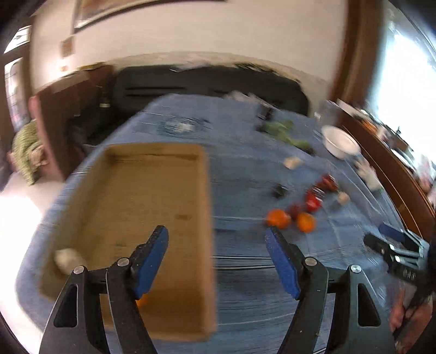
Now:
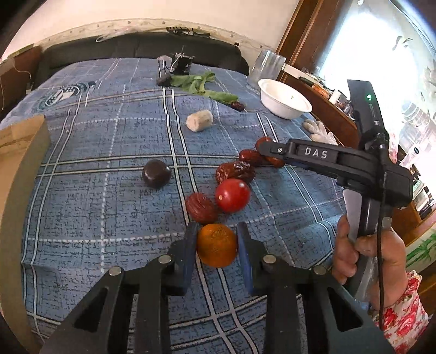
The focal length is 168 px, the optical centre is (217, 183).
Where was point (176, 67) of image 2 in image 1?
[265, 115]
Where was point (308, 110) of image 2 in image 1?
[357, 152]
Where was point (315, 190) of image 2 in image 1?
[356, 208]
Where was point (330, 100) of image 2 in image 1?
[376, 135]
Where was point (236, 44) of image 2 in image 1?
[297, 80]
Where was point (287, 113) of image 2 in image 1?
[343, 155]
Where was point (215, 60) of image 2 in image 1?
[281, 96]
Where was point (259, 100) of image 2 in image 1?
[322, 143]
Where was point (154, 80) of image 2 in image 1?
[252, 126]
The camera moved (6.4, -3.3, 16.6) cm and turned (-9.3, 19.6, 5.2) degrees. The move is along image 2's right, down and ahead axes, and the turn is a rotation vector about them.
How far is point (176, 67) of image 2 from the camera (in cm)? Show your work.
Match in image 1: (265, 115)
Lens distortion: too large to triangulate
Depth by eye ~ 35.3 cm
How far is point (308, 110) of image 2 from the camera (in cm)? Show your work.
Match in image 1: (357, 152)
Lens distortion: too large to triangulate
Depth by eye ~ 33.3 cm
